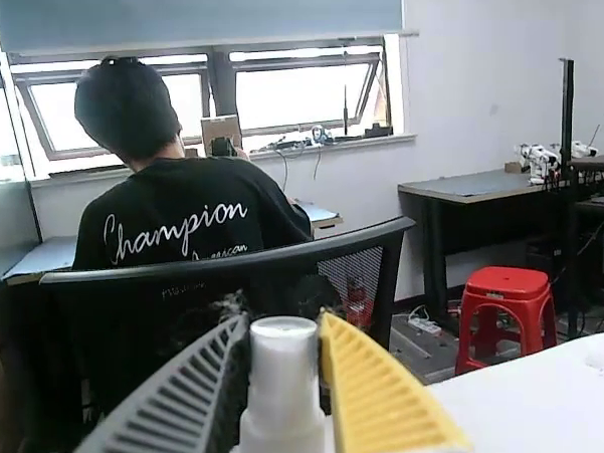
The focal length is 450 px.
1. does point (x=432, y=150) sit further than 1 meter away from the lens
yes
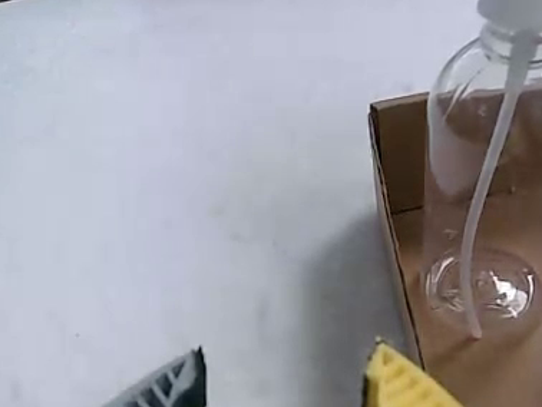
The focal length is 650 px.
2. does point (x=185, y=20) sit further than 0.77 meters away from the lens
no
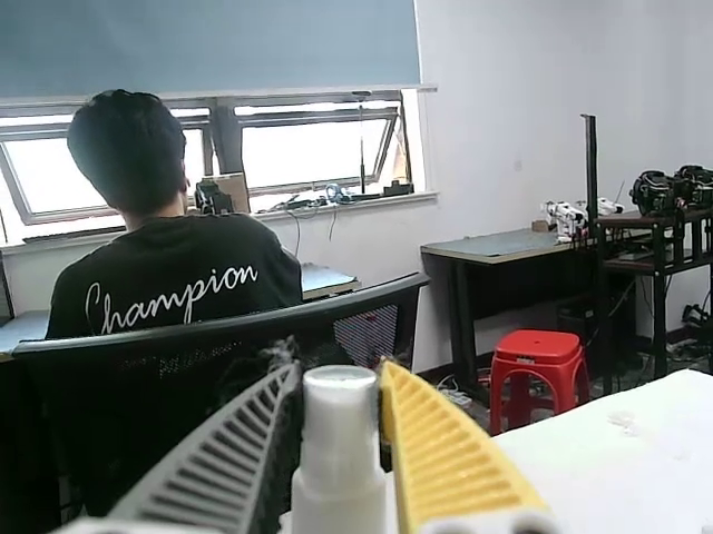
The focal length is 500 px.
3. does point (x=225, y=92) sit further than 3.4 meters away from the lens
no
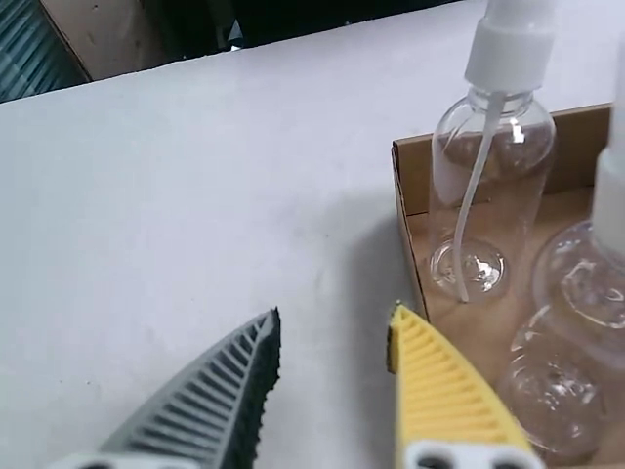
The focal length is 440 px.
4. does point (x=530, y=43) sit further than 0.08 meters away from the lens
yes
